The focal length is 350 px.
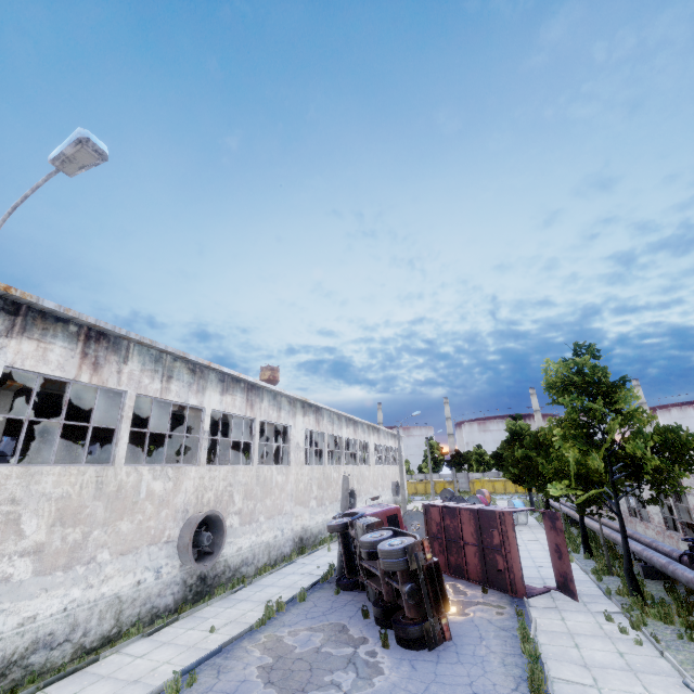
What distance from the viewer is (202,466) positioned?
15.8 m

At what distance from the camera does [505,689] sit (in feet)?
26.8

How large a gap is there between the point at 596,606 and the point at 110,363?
1961cm

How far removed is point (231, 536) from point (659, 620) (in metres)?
16.7

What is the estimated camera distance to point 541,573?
55.0 feet

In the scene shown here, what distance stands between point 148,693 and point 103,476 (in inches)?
244

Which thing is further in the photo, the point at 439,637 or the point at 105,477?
the point at 105,477

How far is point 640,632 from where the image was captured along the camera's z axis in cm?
1061

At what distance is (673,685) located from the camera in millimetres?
8062

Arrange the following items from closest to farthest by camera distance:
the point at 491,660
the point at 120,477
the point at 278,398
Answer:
the point at 491,660 < the point at 120,477 < the point at 278,398

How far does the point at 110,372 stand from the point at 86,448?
2.61m

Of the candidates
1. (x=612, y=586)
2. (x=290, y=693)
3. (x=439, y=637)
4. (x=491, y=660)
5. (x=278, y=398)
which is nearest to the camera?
(x=290, y=693)

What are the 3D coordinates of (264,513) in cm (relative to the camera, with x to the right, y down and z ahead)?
(-466, 935, 1950)

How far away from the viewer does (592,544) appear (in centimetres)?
2084

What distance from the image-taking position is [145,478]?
42.9ft

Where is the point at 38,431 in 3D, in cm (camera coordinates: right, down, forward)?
(-2268, 618, 2552)

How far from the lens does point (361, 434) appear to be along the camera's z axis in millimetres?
37625

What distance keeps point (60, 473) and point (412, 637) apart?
37.8ft

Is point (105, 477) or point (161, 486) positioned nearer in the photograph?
point (105, 477)

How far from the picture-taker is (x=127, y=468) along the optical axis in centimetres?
1245

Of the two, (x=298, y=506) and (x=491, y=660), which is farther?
(x=298, y=506)

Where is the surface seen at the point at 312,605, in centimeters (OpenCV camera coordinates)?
(-135, 1020, 1369)

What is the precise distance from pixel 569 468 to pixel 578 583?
245 inches
